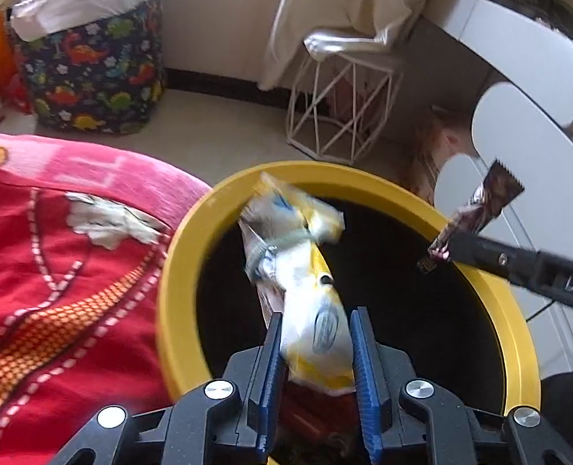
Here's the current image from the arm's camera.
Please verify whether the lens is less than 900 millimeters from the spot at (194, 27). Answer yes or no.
No.

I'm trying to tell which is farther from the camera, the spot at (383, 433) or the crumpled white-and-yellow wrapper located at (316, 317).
crumpled white-and-yellow wrapper located at (316, 317)

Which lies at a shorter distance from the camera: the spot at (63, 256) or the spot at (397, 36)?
spot at (63, 256)

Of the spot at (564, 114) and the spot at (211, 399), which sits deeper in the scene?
spot at (564, 114)

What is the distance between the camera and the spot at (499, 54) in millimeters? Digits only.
594

